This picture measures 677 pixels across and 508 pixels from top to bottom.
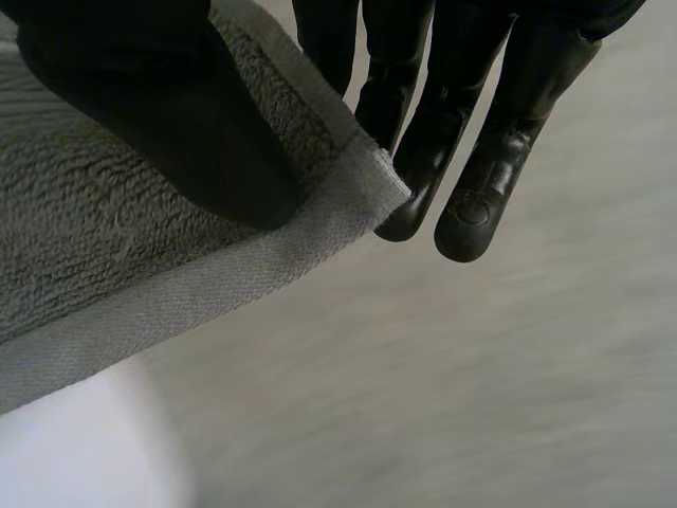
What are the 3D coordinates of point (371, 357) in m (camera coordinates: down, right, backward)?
(0.143, 0.050, -0.560)

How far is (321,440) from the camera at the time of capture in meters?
0.579

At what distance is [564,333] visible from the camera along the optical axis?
0.543 meters

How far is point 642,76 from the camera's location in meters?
0.499

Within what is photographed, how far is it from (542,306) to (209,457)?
503mm

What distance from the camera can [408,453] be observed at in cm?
57.5

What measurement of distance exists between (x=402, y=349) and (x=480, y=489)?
0.231 meters

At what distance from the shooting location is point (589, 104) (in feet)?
1.655

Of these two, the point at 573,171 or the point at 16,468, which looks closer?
the point at 16,468

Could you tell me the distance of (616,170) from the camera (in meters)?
0.513

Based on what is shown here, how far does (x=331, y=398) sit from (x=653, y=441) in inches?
17.11

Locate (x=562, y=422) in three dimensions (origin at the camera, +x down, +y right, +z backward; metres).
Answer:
(0.232, 0.307, -0.557)

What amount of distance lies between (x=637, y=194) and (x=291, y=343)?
48.1 cm

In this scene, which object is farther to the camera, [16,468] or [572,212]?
[572,212]

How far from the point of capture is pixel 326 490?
58.9 centimetres

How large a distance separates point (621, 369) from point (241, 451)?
1.730 feet

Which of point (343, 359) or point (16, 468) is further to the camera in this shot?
point (343, 359)

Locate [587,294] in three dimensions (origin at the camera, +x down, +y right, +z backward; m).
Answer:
(0.057, 0.327, -0.535)

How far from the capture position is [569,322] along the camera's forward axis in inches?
21.28

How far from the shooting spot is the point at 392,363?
560mm

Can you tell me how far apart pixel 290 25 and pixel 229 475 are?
0.612m
